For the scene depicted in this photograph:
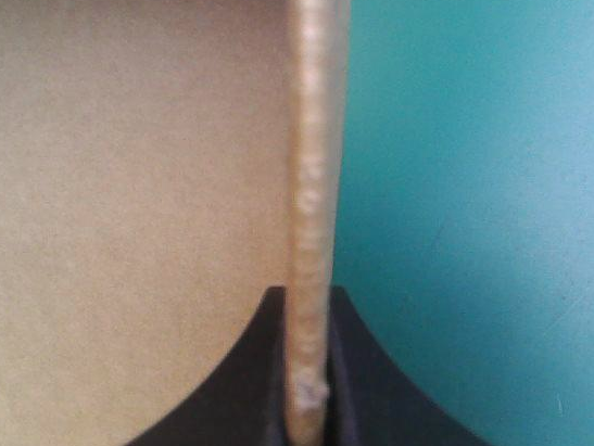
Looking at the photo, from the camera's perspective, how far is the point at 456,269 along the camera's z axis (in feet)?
1.113

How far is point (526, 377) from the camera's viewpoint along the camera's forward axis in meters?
0.309

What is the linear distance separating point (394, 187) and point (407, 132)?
4.0cm

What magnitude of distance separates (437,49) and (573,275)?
0.583ft

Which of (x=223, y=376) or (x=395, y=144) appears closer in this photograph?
(x=223, y=376)

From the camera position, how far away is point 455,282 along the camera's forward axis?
0.338 meters

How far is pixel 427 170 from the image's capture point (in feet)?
1.188

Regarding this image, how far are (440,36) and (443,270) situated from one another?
0.169 metres

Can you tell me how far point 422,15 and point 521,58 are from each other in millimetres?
82

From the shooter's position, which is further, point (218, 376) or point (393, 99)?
point (393, 99)

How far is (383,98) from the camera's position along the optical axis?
38.9 cm

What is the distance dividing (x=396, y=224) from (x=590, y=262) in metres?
0.115

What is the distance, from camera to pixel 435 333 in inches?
13.24

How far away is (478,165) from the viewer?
34.7cm

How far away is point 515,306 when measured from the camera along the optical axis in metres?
0.320

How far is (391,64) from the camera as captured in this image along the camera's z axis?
1.287ft

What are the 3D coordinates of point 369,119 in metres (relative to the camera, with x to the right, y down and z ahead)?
(0.054, -0.076, 0.391)

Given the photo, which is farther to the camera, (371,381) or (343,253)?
(343,253)

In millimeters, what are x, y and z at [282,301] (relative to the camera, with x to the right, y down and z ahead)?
(-3, 16, 110)

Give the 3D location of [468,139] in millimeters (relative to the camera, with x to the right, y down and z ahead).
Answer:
(114, -56, 354)
